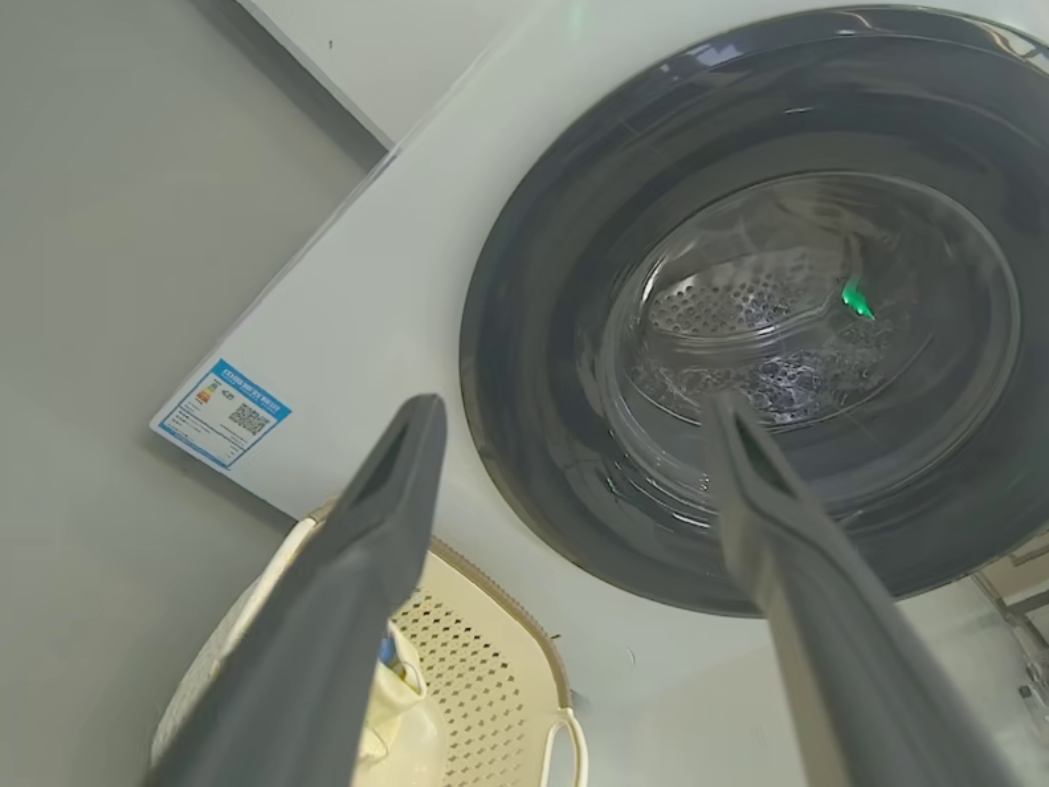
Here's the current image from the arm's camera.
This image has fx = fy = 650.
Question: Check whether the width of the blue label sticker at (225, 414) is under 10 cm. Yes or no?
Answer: Yes

